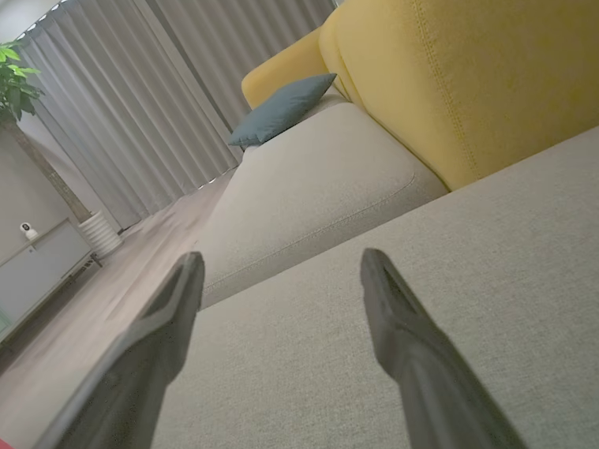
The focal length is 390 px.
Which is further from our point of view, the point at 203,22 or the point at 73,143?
the point at 73,143

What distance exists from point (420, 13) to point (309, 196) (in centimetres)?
35.0

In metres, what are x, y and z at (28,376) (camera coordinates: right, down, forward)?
(-1.336, 0.751, 1.801)

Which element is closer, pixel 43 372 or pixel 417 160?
pixel 417 160

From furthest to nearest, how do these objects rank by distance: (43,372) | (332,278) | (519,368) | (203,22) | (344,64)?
(203,22), (43,372), (344,64), (332,278), (519,368)

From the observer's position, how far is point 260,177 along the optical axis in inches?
41.89

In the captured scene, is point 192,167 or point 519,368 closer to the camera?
point 519,368

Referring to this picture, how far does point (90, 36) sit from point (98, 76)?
0.343 metres

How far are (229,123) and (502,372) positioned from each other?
3774 millimetres

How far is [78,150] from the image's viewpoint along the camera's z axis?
3878 millimetres

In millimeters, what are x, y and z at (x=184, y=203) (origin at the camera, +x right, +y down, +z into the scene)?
(-1091, -200, 3622)

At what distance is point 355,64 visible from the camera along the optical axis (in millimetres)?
1208

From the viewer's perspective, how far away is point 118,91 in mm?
3645

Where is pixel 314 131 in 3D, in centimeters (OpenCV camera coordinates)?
(4.8, -30.8, 129.9)

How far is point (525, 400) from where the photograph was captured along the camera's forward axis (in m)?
0.210

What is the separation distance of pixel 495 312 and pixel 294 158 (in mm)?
841

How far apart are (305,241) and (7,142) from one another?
12.165ft

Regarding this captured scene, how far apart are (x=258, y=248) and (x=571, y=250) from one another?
49.9 centimetres

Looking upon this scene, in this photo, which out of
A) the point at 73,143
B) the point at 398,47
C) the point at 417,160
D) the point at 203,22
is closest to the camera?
the point at 398,47

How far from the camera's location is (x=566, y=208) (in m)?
0.326

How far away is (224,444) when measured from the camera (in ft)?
0.930

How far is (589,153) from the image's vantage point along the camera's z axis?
389 mm

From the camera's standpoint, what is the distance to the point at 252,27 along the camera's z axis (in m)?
3.444
